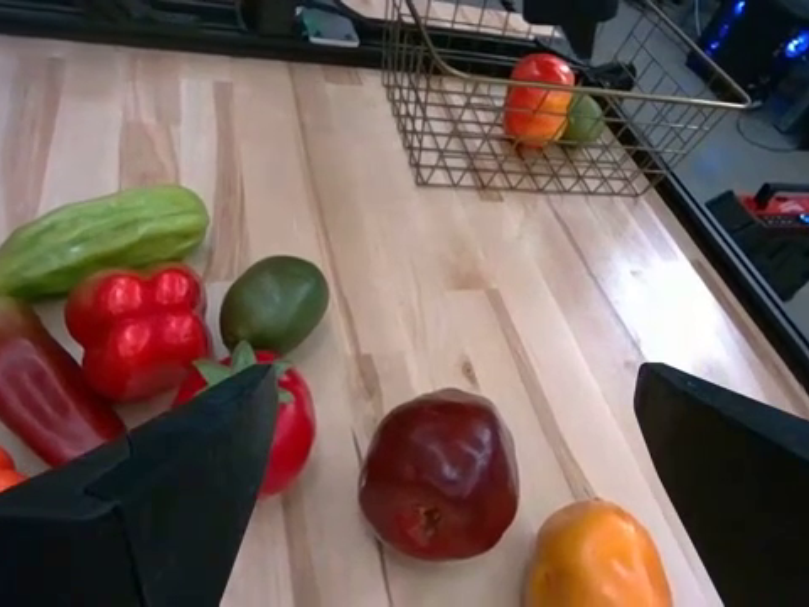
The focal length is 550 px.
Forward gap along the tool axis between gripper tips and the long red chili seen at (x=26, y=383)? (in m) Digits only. 0.123
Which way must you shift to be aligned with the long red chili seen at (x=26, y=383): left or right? left
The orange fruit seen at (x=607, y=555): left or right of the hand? right
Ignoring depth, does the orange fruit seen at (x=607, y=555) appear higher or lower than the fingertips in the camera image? lower
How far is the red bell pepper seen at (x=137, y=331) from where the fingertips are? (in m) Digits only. 0.191
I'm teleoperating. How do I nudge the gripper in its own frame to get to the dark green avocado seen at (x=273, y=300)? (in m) left 0.090; down 0.050; forward 0.184
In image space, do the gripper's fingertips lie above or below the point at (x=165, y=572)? above
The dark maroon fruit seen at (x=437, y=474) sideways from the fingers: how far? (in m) left 0.003
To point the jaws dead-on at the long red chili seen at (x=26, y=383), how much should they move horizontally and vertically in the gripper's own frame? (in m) left 0.191; down 0.068
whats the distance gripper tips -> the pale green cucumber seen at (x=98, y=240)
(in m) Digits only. 0.275
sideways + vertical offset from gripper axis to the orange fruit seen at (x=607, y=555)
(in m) right 0.072; down 0.133
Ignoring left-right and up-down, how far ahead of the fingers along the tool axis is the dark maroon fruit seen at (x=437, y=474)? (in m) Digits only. 0.097
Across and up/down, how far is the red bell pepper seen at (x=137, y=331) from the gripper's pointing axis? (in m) left 0.136; down 0.043
